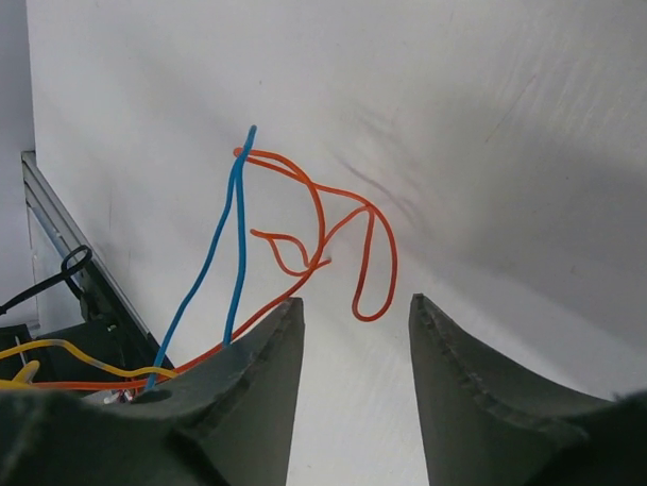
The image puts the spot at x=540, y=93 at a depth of 12.8 cm.
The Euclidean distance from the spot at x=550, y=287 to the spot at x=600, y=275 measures 1.5 cm.
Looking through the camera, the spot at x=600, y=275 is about 12.5 cm away.
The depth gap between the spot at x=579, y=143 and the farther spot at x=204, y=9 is 12.1 cm.
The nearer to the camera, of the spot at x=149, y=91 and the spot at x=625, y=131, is the spot at x=625, y=131.
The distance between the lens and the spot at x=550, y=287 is 13.6 cm.
